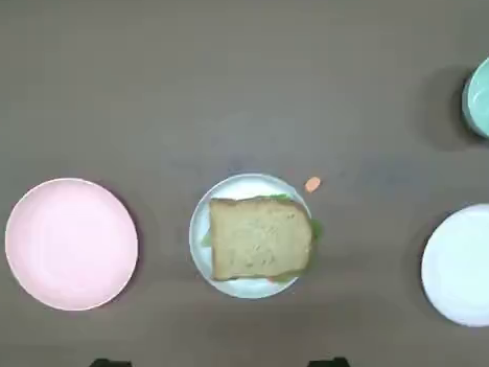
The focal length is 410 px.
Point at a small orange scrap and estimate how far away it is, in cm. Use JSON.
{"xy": [312, 183], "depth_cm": 60.7}
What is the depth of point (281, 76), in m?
0.592
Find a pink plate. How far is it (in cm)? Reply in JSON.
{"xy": [71, 235], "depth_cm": 61.8}
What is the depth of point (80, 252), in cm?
62.0
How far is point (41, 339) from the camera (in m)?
0.643
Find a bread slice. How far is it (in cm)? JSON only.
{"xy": [261, 234], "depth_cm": 55.8}
